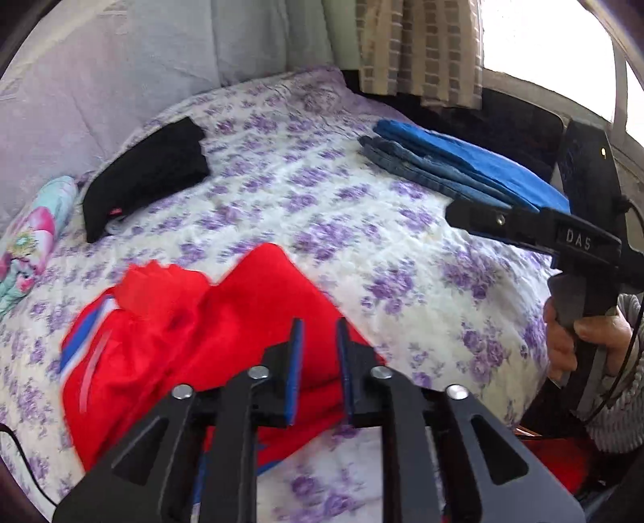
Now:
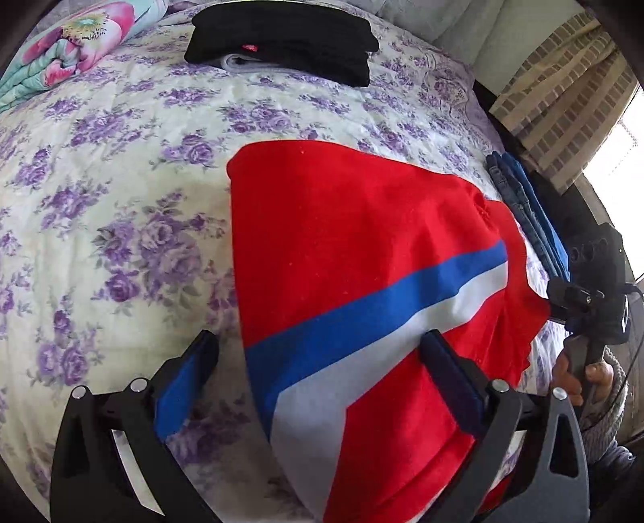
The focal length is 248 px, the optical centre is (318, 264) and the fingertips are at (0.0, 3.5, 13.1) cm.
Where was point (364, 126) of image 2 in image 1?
[196, 223]
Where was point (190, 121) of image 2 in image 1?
[95, 295]
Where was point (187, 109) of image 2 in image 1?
[93, 285]
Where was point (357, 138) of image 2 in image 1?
[183, 243]
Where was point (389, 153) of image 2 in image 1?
[213, 233]
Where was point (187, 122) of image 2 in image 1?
[94, 296]
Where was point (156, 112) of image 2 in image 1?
[81, 296]
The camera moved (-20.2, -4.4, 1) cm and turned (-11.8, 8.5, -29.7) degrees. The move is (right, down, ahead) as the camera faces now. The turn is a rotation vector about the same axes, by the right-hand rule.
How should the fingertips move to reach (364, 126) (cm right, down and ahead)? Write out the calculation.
In image 1: (196, 223)
Lens distortion: too large to triangulate
Depth by eye ≈ 25.6 cm
Right of the camera ≈ 5.4 cm
Down from the camera ≈ -16.3 cm
Offset = (right, down, depth) − fingertips = (5.4, -16.3, 25.6) − (0.0, 3.5, 13.1) = (5.4, -19.8, 12.5) cm
If I closed now, would that point be between the fingertips? no
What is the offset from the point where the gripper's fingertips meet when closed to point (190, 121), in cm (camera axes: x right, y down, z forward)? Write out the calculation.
In image 1: (95, 295)
Lens distortion: too large to triangulate
Depth by eye ≈ 16.8 cm
Right of the camera ≈ -11.2 cm
Down from the camera ≈ -12.5 cm
Offset = (right, down, depth) − fingertips = (-11.2, -12.5, 16.8) − (0.0, 3.5, 13.1) = (-11.2, -16.0, 3.7) cm
If I closed now, would that point be between the fingertips? no
